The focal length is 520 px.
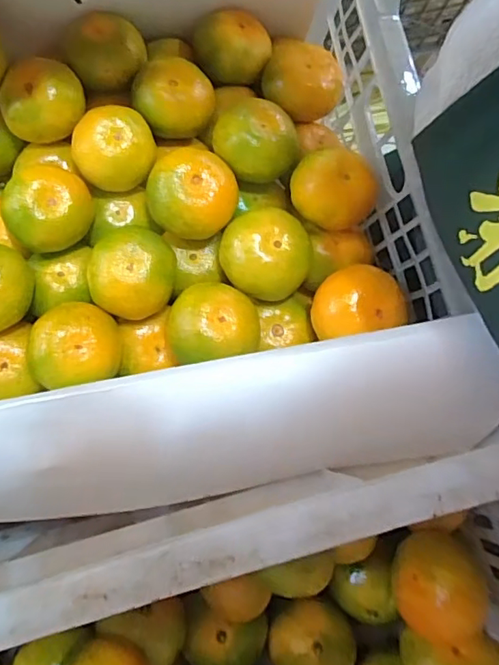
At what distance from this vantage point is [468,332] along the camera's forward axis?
0.289 metres

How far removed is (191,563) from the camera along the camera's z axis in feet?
0.715

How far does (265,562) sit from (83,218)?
253mm

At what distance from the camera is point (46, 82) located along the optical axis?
35.2 cm

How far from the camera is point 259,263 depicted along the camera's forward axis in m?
0.371

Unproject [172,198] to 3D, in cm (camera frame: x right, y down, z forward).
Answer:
(-5.8, -10.1, 35.4)

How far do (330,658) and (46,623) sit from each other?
31.9cm

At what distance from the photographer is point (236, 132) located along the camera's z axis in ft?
1.227

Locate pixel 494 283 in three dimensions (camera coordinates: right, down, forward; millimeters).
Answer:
(101, -27, 234)

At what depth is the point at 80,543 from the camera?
1.064ft

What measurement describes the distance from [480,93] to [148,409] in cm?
20.8

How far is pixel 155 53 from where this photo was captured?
16.11 inches

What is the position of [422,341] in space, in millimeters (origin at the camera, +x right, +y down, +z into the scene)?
(85, -2, 284)

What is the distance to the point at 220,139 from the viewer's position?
37.6 centimetres

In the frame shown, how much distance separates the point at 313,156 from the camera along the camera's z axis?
0.380 m

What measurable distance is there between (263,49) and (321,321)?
237mm
